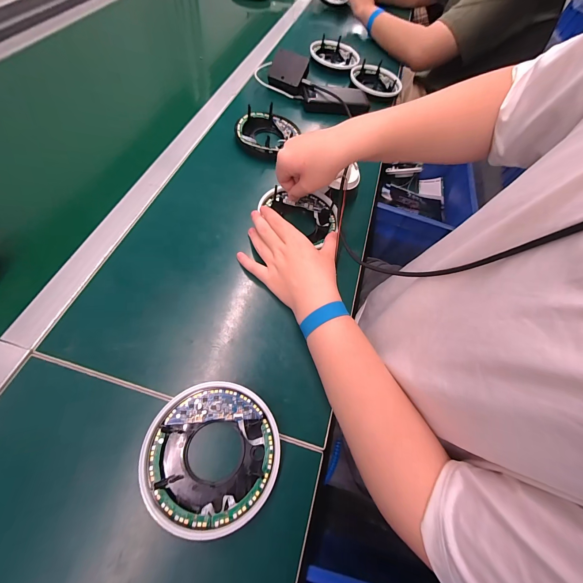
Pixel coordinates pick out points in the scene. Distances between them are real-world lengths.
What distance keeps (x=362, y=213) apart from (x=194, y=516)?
479 mm

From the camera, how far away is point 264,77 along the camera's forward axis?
62.8 cm

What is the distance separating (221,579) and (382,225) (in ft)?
2.491

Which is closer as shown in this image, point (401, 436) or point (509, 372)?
point (509, 372)

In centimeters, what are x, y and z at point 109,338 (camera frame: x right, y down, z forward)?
(-22.1, 5.7, 34.3)

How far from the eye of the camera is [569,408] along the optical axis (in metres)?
0.167

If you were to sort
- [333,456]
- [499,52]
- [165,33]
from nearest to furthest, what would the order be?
[333,456]
[499,52]
[165,33]

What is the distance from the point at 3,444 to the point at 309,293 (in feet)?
1.126

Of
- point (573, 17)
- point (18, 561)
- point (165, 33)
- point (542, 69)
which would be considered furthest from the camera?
point (573, 17)

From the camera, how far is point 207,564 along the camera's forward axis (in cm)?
30.1

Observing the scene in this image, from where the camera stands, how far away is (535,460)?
0.604 ft

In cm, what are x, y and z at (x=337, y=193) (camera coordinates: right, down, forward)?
(7.6, -16.3, 47.2)

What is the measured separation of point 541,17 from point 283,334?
1.075 m

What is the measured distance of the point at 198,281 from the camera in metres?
0.400

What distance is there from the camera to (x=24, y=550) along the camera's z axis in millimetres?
253

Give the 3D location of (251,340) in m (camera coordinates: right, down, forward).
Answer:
(-0.052, 0.064, 0.369)

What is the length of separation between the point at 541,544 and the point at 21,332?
49.8cm

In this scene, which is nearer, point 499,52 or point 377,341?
point 377,341

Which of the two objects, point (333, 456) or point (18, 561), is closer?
point (18, 561)

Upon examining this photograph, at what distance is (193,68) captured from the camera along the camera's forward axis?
4.567 feet

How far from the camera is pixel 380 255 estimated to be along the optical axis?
851 mm

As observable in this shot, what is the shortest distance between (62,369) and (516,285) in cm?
45.1

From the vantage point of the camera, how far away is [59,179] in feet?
4.089
